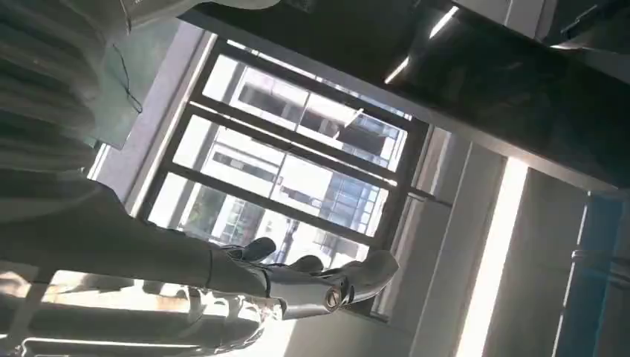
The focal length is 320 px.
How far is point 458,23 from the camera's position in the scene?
1.262 ft

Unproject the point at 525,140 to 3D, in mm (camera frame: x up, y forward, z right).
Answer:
(48, 384, 253)

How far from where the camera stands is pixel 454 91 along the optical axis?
14.84 inches

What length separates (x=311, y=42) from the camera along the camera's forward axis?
35.7 centimetres

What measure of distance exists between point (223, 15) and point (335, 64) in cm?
13.2

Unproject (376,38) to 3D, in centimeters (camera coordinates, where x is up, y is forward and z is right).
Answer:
(16.3, 36.7, 7.0)

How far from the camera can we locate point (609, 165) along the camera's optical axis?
1.295 feet

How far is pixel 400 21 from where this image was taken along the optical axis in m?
0.373

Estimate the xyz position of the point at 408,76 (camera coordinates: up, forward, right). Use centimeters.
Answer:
(12.0, 36.9, 10.7)

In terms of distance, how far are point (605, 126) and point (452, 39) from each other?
226mm

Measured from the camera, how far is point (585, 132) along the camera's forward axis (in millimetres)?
396

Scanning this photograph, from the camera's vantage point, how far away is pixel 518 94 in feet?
1.275

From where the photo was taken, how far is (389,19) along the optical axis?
371 mm

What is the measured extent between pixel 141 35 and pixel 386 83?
559mm

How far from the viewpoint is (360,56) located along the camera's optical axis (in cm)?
36.3

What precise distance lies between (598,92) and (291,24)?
393 millimetres
